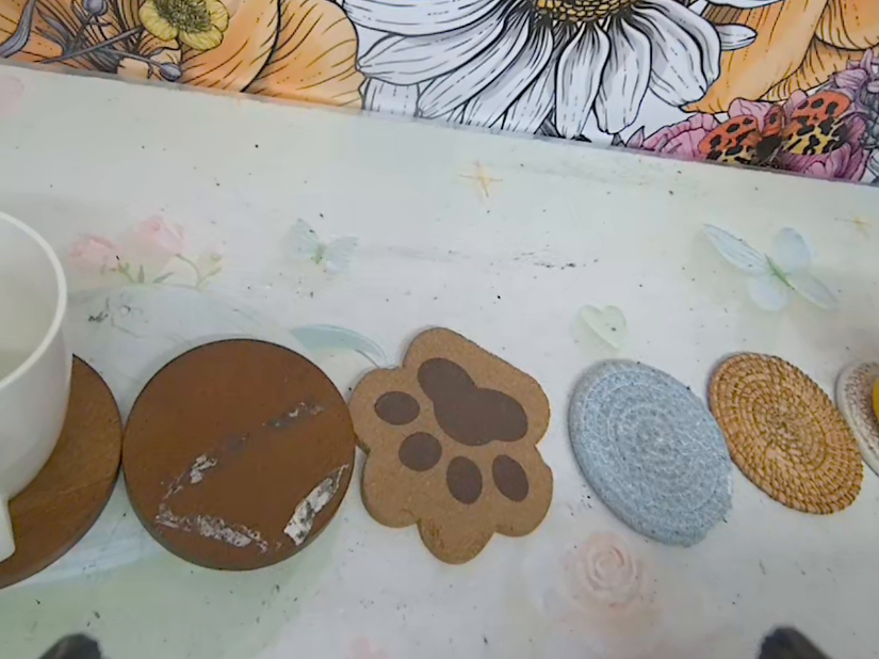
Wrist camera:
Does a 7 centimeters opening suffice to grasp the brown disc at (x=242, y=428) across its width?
No
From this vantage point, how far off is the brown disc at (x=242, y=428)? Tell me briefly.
Close to 34.9 centimeters.
